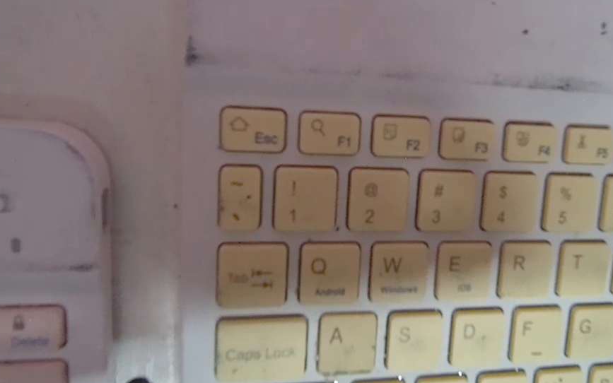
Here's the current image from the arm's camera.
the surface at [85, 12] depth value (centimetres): 10.4
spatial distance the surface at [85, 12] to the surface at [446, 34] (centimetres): 7.8
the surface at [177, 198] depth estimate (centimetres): 11.5
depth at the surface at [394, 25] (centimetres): 10.5
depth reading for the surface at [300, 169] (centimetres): 11.2
